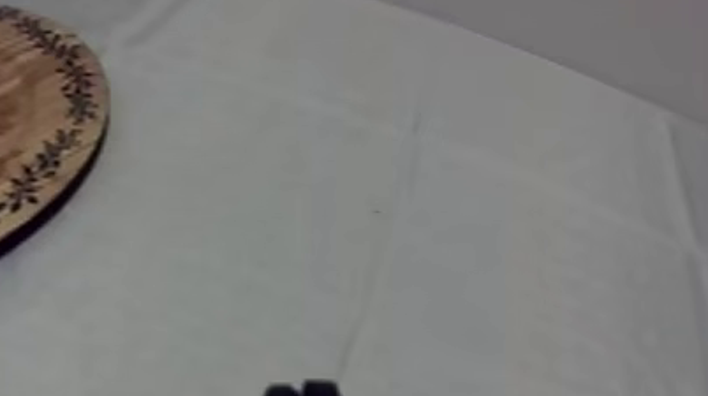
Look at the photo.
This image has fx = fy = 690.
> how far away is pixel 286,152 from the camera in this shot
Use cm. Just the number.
42.3
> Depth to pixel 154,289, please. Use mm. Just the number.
319
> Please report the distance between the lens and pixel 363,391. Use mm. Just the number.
308
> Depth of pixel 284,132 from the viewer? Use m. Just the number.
0.438
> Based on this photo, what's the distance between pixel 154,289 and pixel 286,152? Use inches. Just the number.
5.4
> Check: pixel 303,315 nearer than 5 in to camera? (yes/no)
No
